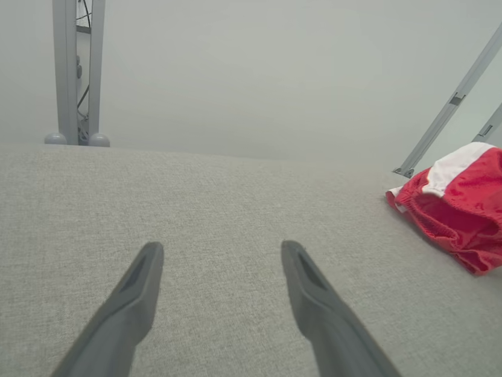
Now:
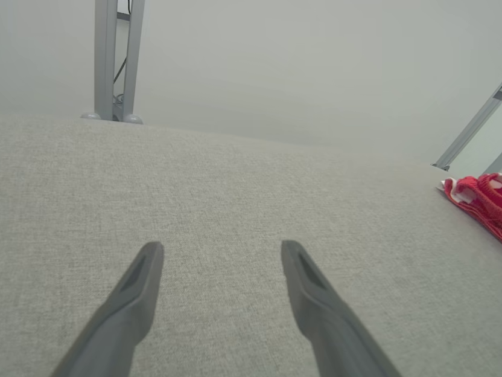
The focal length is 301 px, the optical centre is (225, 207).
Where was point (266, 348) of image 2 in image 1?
[205, 371]
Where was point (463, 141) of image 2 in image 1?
[425, 145]
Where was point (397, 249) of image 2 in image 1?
[345, 260]
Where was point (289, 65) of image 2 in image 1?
[252, 80]
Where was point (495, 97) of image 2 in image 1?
[451, 103]
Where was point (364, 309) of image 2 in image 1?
hidden
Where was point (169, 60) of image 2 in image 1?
[132, 79]
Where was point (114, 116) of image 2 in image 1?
[80, 135]
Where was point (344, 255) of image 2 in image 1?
hidden
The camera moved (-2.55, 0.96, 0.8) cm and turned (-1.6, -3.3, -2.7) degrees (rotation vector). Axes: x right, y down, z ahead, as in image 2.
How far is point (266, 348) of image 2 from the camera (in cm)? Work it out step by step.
Match in image 1: (205, 371)
Lens distortion: small
Corrected for the turn = (205, 371) rotated by (1.6, 3.3, 2.7) degrees = (215, 359)
Shift in x = 215 - 266 = -51 px
Pixels from centre = 215 - 225 = -10 px
Depth = (focal length × move right - pixels from centre × move ahead) / shift = (301 × (-2.55) - (-10) × 0.8) / (-51) = (-767.55 - (-8)) / (-51) = -759.55 / (-51) = 14.9 cm
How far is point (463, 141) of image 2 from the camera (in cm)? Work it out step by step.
Match in image 1: (425, 145)
Lens distortion: too large to triangulate
Depth ≈ 87.7 cm
